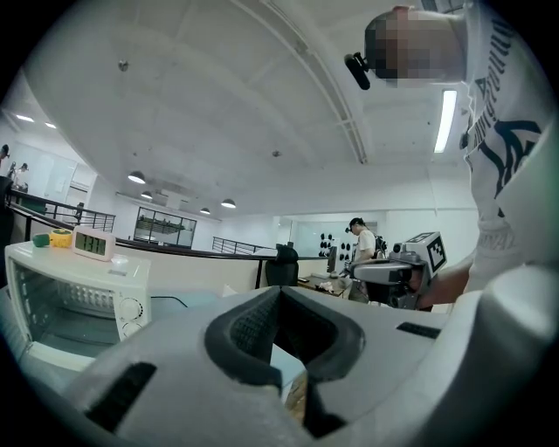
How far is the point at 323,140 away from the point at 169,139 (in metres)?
4.203

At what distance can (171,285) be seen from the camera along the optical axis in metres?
0.663

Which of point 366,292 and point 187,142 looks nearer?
point 366,292

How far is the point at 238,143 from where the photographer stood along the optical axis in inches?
122.32

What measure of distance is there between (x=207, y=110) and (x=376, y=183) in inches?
161.56

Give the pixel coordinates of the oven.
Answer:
[74,292]

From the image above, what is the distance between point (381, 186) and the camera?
8.188 feet

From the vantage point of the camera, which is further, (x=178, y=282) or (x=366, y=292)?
(x=178, y=282)

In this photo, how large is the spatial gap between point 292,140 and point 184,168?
13.036 ft

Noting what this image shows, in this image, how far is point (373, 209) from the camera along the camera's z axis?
2.513 meters

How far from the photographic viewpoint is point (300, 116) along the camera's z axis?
2.206m

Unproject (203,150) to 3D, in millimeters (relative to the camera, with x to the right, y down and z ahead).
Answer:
(-2283, -2111, 3353)

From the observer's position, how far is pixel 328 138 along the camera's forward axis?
261.2 cm

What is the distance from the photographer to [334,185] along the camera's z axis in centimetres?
319.4

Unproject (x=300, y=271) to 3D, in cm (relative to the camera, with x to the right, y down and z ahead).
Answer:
(29.9, 69.8, 174.8)

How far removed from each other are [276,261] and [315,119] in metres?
2.729

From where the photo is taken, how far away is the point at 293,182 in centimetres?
400.1

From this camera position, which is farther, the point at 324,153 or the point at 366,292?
the point at 324,153
